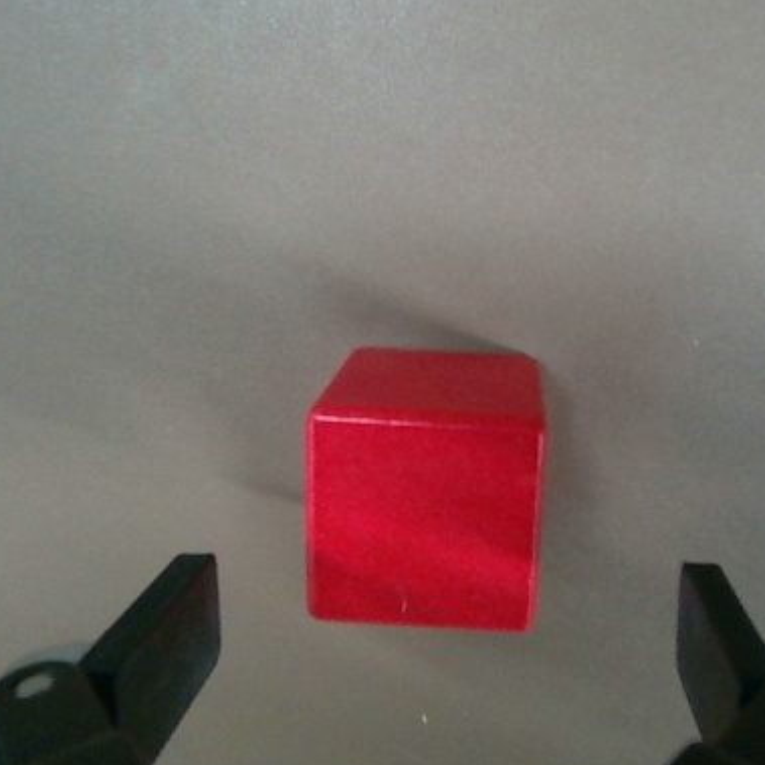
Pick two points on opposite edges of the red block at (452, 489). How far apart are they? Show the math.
True size ≈ 4.7 cm
Endpoints: (308, 482), (542, 494)
Size in pixels = √((542 - 308)² + (494 - 482)²) = 234 px
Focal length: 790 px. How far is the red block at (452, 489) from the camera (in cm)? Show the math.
Distance = focal length · true size / size in pixels = 790 · 4.7 / 234 = 15.9 cm
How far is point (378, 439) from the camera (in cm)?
15.4
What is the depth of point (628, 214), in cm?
19.6
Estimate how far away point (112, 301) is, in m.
0.204
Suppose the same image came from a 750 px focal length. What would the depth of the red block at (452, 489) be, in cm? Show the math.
Distance = focal length · true size / size in pixels = 750 · 4.7 / 234 = 15.1 cm
